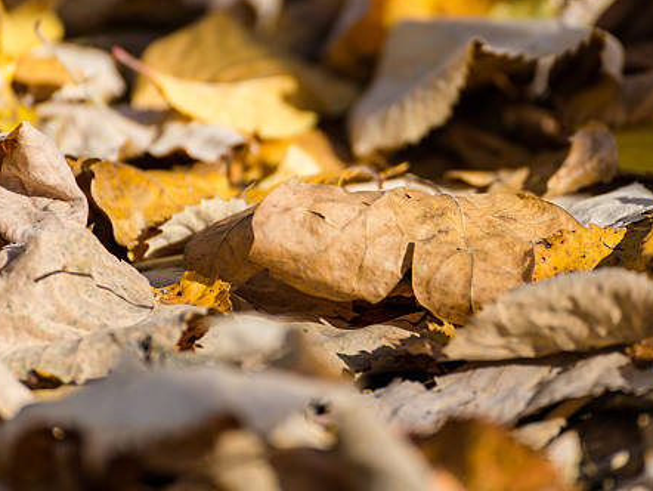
Of the two, the large brown leaf in focus near [384, 244] and the yellow leaf near [235, 64], the one nearest the camera is the large brown leaf in focus.
The camera is separated from the golden leaf near [151, 195] by twenty-seven centimetres.
The small yellow leaf fragment near [232, 101] is at a depth of thirty-two centimetres.
Seen from the camera, the spot at pixel [254, 95] lies at a depth of thirty-three centimetres.
From the viewpoint of this photo, the spot at pixel [606, 367] is twenty-one centimetres away.
